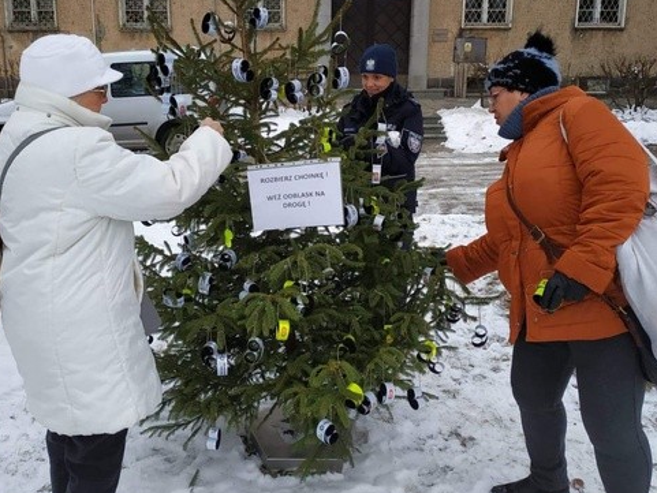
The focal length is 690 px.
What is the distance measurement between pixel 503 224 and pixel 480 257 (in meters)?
0.30

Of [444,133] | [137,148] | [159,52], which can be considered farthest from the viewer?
[444,133]

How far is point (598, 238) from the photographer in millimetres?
2161

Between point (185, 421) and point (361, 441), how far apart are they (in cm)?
87

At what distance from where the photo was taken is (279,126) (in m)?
2.91

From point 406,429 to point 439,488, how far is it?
19.6 inches

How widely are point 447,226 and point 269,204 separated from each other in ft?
15.9

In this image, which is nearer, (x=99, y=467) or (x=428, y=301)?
(x=99, y=467)

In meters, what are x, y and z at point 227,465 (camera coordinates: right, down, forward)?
(-0.46, 1.00, 3.17)

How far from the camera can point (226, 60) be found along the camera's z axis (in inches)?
110

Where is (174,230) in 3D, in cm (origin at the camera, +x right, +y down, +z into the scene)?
(-68, -7, 301)

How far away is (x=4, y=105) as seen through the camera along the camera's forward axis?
1182cm

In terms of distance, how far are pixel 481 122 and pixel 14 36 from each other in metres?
11.7

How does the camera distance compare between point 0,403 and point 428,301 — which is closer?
point 428,301

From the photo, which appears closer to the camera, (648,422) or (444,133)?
(648,422)

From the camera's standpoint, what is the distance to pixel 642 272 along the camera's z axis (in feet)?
7.14

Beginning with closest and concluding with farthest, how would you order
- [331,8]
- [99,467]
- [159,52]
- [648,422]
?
1. [99,467]
2. [159,52]
3. [648,422]
4. [331,8]

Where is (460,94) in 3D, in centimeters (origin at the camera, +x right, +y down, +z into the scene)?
(334, -383, 1742)

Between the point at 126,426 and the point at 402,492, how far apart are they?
1377 mm

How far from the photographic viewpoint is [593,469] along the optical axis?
10.4ft

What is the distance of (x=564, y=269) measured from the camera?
2.19 m

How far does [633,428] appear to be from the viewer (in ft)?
7.63

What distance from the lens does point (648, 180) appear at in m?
2.18
